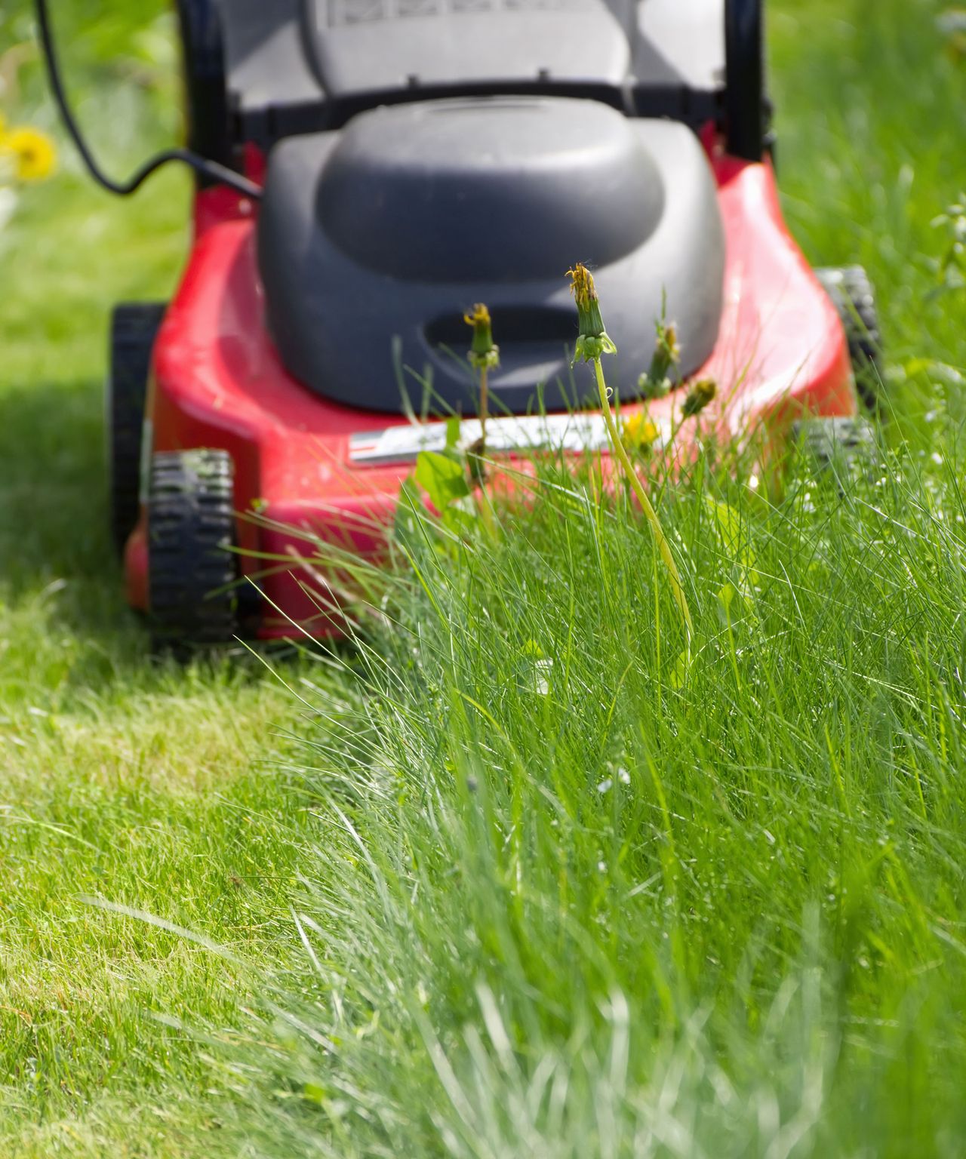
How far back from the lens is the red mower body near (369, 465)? Around 1.20 m
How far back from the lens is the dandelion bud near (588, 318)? Around 0.95 m
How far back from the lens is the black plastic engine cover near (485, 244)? Around 1.24 m
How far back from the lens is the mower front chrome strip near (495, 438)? Around 1.19 m
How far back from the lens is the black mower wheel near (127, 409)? Around 1.41 m
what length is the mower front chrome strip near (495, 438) Around 0.16 m
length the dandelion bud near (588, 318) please Around 0.04 m
